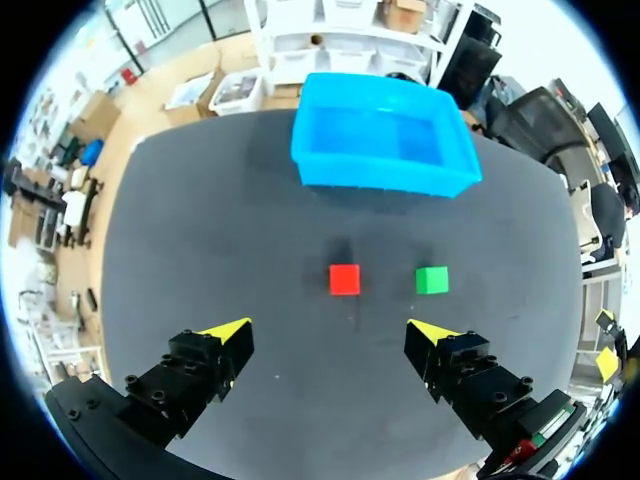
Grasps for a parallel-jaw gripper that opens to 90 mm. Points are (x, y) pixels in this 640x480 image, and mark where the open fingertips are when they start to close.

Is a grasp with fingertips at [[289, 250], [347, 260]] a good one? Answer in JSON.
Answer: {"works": false, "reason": "finger_hits_object"}

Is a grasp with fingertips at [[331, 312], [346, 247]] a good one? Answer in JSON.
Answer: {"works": true}

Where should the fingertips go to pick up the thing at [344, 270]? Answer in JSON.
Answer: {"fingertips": [[320, 279], [365, 280]]}

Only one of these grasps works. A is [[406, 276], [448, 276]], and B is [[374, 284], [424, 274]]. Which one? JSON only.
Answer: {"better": "A", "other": "finger_hits_object"}

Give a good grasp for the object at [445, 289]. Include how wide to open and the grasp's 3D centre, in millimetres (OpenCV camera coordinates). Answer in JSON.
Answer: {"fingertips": [[403, 264], [450, 294]], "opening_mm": 79, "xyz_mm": [123, 44, 239]}

